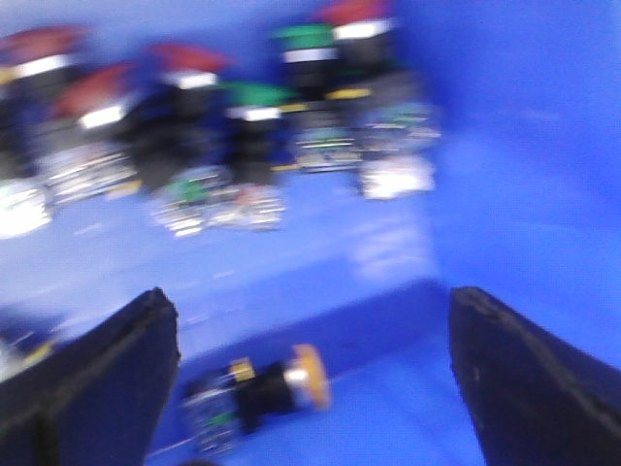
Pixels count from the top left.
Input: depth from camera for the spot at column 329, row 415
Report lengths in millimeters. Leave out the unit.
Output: 279
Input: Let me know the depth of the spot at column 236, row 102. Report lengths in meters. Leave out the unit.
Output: 0.244
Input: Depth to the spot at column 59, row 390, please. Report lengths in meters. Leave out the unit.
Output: 0.069
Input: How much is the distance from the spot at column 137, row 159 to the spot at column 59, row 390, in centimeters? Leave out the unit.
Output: 15.7
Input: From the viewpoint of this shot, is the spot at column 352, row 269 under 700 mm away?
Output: yes
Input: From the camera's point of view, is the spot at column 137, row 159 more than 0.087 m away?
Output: yes
